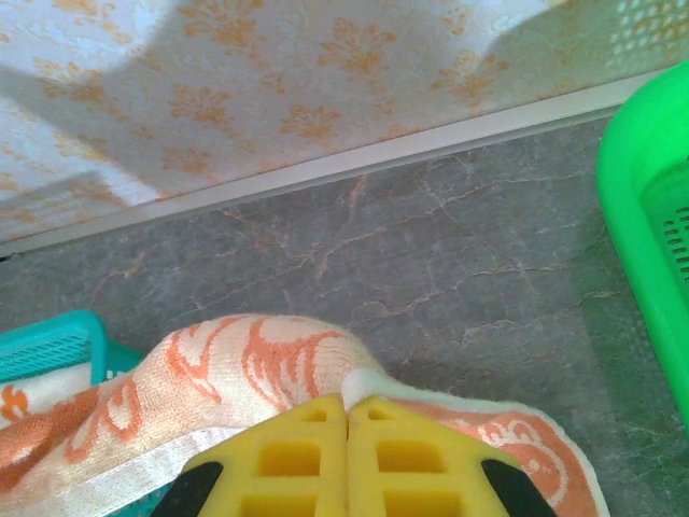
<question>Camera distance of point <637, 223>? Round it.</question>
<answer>20 cm</answer>
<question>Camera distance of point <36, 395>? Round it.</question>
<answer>40 cm</answer>
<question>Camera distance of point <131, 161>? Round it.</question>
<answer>43 cm</answer>
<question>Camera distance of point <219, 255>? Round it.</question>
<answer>43 cm</answer>
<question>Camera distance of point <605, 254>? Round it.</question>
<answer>29 cm</answer>
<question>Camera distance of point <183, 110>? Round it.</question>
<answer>36 cm</answer>
